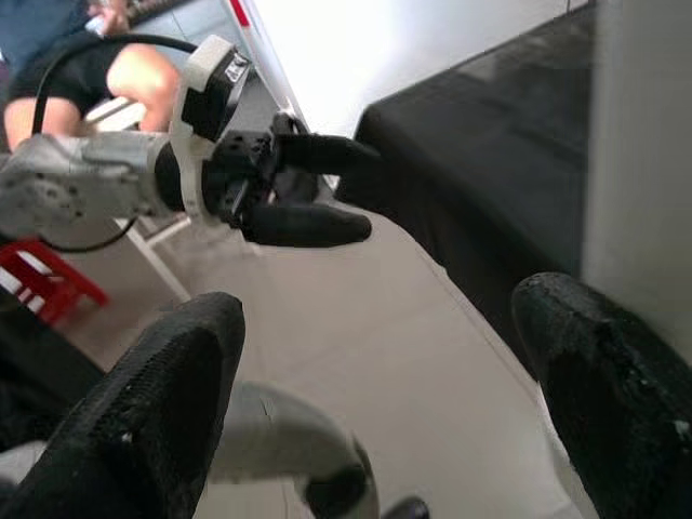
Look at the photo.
**Question:** i need the depth for the surface at (116,430)
In mm, please. No need to be exact.
**Answer:** 58 mm.

**Question:** Now find how far the surface at (625,417) is from the surface at (116,430). In mm, please. No need to be exact.
**Answer:** 72 mm.

**Question:** Could you estimate how far the surface at (81,158) is from the camera? In mm, please. No need to be exact.
**Answer:** 280 mm.

**Question:** Measure how much further back the surface at (279,433) is relative to the surface at (630,380). In mm, please. No need to be exact.
**Answer:** 332 mm.

**Question:** Which one's further back, the surface at (245,404) or the surface at (10,225)?
**Answer:** The surface at (245,404).

**Question:** How far is the surface at (625,417) from where the picture was taken? In mm, please. No need to be exact.
**Answer:** 64 mm.

